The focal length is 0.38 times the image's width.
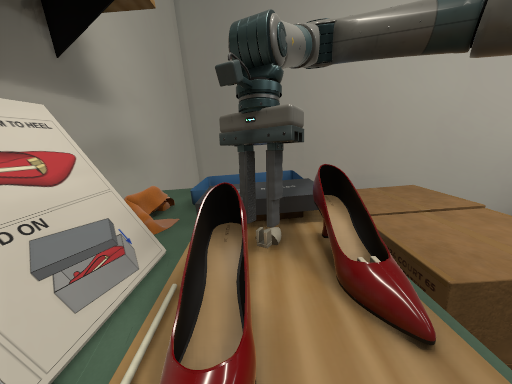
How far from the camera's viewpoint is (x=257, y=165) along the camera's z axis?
168.2 centimetres

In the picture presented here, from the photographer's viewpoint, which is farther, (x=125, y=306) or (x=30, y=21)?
(x=30, y=21)

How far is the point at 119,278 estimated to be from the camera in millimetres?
273

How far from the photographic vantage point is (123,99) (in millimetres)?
769

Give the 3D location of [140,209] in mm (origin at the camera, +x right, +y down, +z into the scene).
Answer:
(-278, 42, 497)

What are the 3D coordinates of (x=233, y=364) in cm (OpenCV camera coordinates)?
(-1.5, 11.5, 13.8)

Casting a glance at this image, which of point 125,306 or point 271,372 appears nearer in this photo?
point 271,372

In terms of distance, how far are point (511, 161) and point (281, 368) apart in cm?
260.5

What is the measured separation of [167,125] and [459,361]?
1.28 metres

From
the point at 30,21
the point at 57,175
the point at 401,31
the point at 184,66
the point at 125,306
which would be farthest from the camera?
the point at 184,66

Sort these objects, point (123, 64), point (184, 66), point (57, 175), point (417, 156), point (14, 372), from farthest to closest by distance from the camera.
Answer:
point (417, 156) > point (184, 66) > point (123, 64) > point (57, 175) > point (14, 372)

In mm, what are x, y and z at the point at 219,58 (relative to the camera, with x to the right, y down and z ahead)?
(-263, -961, 1490)

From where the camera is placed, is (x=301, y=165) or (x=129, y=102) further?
(x=301, y=165)

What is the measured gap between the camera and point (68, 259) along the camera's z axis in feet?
0.77

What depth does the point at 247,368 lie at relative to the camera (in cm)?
14.3

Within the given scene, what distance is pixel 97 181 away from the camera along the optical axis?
0.33 meters

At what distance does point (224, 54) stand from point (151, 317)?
1690 mm

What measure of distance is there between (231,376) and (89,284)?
206 millimetres

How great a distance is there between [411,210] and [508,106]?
149.7 cm

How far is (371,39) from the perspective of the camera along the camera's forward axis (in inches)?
17.40

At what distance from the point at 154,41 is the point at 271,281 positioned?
1.31m

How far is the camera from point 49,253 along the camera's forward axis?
0.730ft

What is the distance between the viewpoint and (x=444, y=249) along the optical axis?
685 mm
